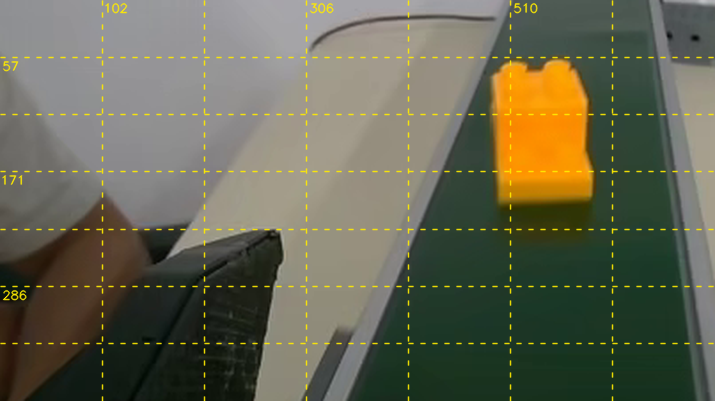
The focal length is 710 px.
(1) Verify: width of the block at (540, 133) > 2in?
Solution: No.
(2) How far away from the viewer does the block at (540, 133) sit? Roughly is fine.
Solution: 8in.
